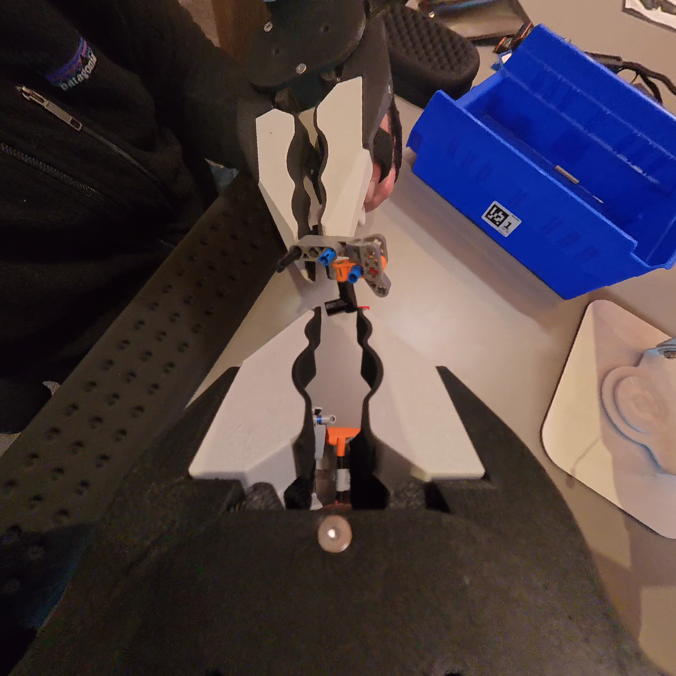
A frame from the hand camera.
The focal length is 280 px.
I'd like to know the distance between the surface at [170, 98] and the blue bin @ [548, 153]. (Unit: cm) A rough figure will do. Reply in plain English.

Approximately 51 cm.

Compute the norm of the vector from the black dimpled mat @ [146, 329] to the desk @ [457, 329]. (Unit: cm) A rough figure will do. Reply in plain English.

About 32 cm apart.

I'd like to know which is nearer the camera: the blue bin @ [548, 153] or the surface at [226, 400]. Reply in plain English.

I'd say the surface at [226, 400].

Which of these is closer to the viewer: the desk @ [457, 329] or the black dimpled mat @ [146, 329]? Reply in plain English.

The nearer one is the black dimpled mat.

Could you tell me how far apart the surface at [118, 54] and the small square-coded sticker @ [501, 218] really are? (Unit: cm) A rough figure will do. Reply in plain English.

Looks like 41 cm.

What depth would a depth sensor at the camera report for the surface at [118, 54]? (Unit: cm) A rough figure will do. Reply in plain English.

It's roughly 25 cm from the lens.

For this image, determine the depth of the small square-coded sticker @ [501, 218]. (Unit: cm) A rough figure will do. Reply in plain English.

Around 34 cm.

